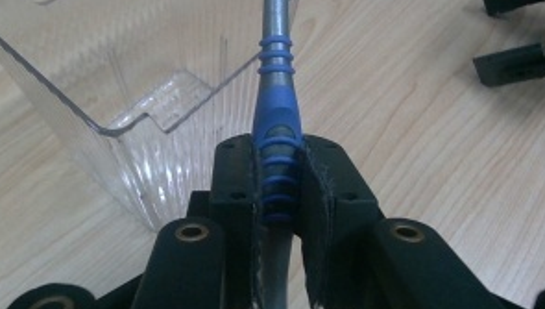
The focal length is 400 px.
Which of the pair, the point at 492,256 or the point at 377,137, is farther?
the point at 377,137

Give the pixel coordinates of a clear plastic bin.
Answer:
(124,47)

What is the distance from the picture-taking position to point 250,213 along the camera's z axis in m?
0.076

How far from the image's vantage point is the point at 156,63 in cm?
25.9

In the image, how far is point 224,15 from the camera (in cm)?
22.8

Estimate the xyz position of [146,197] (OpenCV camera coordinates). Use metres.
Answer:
(-0.057, 0.019, 0.177)

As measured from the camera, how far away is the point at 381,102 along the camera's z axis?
0.288m

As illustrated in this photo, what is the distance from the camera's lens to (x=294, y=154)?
10.3 centimetres

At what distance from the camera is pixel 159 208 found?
0.639 feet

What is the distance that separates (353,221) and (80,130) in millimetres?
115

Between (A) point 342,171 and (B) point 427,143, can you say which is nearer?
(A) point 342,171

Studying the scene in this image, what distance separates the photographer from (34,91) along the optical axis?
0.154 metres

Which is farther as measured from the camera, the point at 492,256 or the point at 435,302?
the point at 492,256

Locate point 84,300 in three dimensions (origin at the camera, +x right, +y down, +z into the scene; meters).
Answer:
(-0.028, 0.022, 0.058)

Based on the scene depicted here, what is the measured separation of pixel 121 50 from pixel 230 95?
8.9 cm

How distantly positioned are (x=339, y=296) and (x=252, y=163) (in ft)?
0.112

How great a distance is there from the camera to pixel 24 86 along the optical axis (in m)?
0.161

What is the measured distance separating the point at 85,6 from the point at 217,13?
0.236 ft
